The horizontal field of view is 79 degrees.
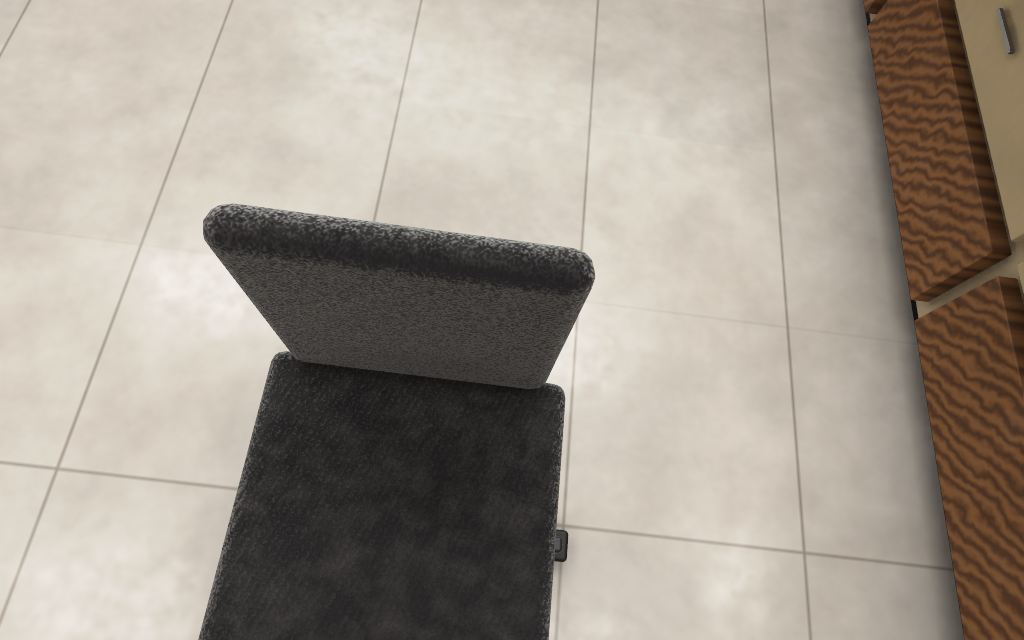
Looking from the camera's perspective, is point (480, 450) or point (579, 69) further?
point (579, 69)

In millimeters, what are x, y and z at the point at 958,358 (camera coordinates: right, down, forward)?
(1083, 93, 1497)

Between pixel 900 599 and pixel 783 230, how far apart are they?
102.4 centimetres

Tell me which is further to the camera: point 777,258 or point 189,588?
point 777,258

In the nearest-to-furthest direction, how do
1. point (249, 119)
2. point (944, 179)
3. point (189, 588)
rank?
1. point (189, 588)
2. point (944, 179)
3. point (249, 119)

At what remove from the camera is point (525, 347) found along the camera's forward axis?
0.854m

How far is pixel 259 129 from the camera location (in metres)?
1.839

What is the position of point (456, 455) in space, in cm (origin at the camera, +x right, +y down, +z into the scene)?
(-9.2, 22.4, 102.1)

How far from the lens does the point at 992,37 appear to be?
1.517m

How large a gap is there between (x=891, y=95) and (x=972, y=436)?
107.2 centimetres

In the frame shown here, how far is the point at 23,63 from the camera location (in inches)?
73.01

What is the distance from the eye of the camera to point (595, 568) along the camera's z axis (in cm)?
146.3

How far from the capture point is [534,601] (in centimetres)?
94.9

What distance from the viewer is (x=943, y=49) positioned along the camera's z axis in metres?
1.688

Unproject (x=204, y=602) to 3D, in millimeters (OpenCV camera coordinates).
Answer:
(-682, 626, 1368)

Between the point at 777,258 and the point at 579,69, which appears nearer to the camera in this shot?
the point at 777,258

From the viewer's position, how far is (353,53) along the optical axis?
1975 mm

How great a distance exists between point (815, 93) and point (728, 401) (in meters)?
1.161

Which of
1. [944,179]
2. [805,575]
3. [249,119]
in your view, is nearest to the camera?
[805,575]

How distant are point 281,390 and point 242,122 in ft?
3.780

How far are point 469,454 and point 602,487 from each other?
2.040 feet

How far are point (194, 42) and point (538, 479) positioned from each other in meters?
1.794

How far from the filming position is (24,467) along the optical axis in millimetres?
1439
